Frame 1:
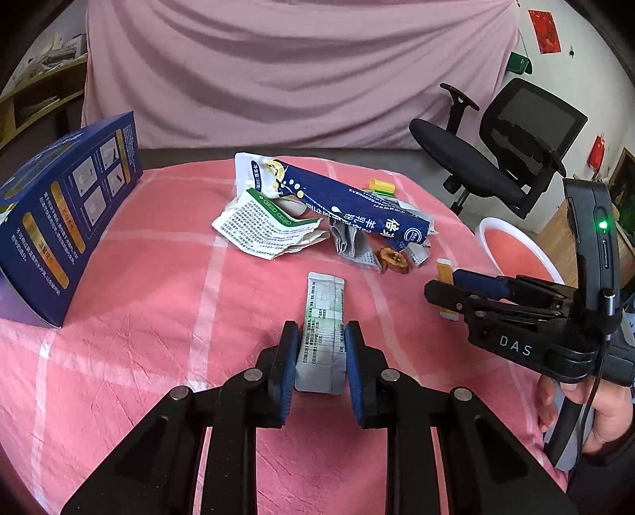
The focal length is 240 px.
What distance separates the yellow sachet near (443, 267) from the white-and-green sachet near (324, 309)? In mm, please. Best guess: 139 millimetres.
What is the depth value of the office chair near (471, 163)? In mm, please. About 565 millimetres from the camera.
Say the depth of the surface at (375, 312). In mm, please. It's 155 millimetres away.
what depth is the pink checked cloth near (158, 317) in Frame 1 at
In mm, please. 118 millimetres from the camera.
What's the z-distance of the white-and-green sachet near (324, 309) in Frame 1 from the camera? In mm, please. Estimated at 141 millimetres.
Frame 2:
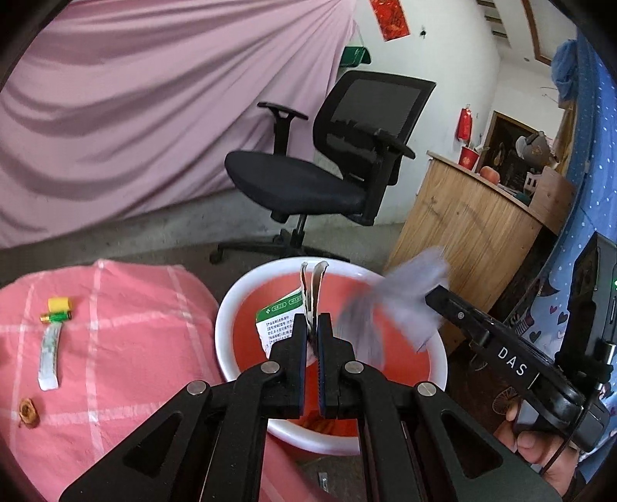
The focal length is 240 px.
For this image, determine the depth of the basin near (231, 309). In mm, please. Looks like 243 millimetres.
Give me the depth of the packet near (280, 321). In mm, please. It's about 143 millimetres away.
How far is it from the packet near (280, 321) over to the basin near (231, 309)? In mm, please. Best guess: 121 millimetres.
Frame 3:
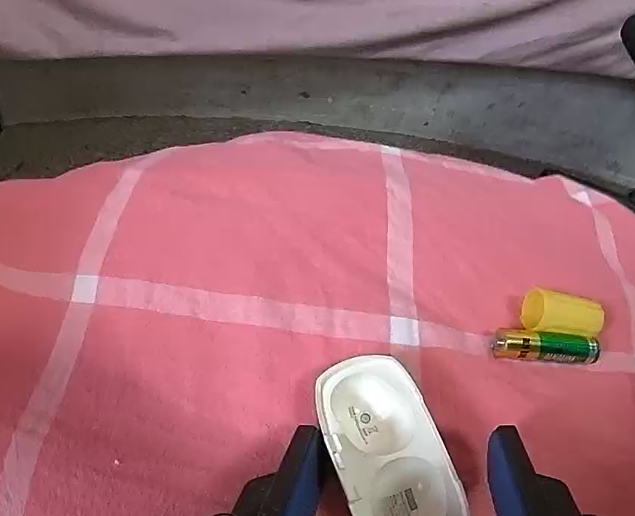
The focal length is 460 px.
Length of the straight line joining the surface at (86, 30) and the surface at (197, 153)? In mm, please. Approximately 766 millimetres.
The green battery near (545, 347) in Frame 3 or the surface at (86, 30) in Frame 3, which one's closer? Closer: the green battery near (545, 347) in Frame 3
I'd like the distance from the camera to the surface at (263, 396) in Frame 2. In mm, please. 66 millimetres or so.
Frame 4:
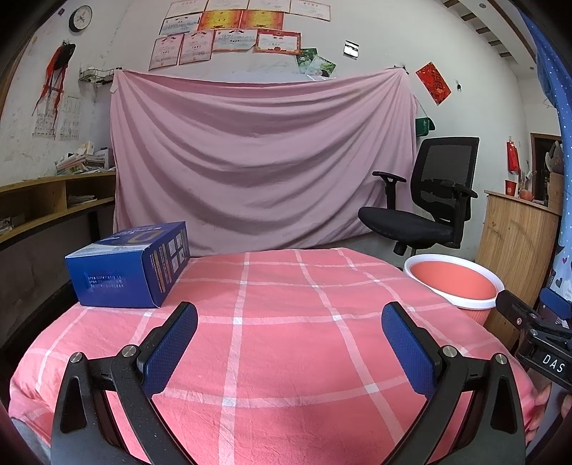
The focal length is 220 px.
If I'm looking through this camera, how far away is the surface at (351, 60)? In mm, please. Close to 993 millimetres.
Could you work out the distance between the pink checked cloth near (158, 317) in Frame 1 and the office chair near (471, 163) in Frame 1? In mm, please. Just about 779 millimetres.
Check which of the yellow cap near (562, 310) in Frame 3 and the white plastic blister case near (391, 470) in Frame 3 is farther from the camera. The yellow cap, by depth.
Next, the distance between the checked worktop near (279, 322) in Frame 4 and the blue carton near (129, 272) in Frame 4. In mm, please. About 176 millimetres, straight-line.
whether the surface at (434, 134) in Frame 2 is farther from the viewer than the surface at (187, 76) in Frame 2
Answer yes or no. Yes
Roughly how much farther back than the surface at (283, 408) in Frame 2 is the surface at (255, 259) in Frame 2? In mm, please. Roughly 1035 millimetres.
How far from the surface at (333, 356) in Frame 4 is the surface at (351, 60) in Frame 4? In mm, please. That's roughly 1541 millimetres.
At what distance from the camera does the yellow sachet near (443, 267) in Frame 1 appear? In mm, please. Looks like 212 millimetres.
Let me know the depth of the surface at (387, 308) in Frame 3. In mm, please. Its depth is about 145 millimetres.
